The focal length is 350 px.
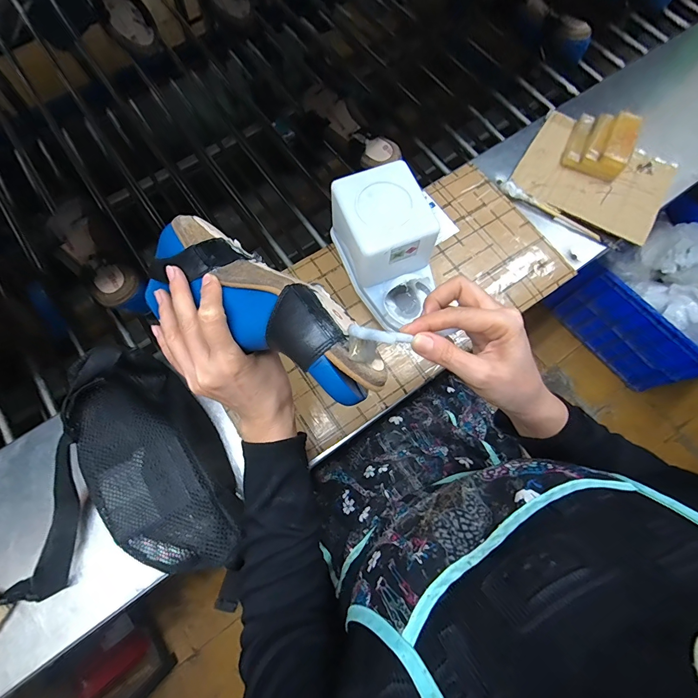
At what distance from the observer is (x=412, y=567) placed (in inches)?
8.40

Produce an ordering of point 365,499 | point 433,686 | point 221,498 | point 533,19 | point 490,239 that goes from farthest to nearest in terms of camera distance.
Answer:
1. point 533,19
2. point 490,239
3. point 365,499
4. point 221,498
5. point 433,686

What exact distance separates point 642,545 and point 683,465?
5.035ft

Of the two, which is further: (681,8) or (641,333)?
(641,333)

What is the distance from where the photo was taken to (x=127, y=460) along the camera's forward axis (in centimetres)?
35.1

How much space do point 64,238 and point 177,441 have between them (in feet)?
1.23

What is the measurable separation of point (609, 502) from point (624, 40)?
98.5 cm

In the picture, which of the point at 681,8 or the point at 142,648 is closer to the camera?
the point at 681,8

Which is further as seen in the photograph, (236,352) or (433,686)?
(236,352)

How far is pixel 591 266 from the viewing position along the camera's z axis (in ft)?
3.56

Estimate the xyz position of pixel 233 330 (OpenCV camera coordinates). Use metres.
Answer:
(-0.086, -0.014, 0.261)

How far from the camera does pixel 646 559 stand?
16.6 centimetres

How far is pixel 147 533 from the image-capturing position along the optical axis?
340 mm

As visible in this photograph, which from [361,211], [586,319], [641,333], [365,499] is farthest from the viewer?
[586,319]

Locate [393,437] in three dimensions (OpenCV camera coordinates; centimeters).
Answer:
(6.4, 12.8, 50.3)

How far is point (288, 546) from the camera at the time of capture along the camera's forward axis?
303 mm

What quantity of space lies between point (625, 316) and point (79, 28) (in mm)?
1655

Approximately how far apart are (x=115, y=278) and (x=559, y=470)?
55.2cm

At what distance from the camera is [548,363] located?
130.8 centimetres

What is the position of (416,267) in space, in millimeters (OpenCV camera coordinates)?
(88, -106, 457)

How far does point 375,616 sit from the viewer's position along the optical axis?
21.3 centimetres

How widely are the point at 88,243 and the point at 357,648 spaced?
580 millimetres

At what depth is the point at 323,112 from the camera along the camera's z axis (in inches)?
22.78
